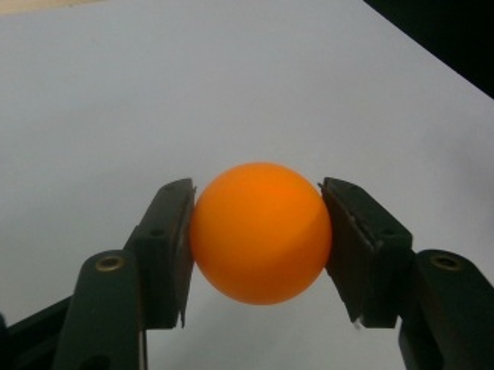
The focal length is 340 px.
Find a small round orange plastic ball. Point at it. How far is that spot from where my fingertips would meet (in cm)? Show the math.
Where the fingertips would meet: at (256, 204), depth ≈ 11.2 cm
Small round orange plastic ball: at (260, 230), depth ≈ 6.9 cm
Ahead = object depth - fingertip depth = 6.9 - 11.2 = -4.3 cm
Right of the fingertips ≈ -0.3 cm
Down from the fingertips ≈ 0.3 cm
Distance = sqrt(ahead^2 + right^2 + down^2) = sqrt((-4.3)^2 + (-0.3)^2 + 0.3^2) = 4.3 cm
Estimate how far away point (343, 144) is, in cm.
29.6
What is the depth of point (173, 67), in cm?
28.4
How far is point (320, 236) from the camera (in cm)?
7.7
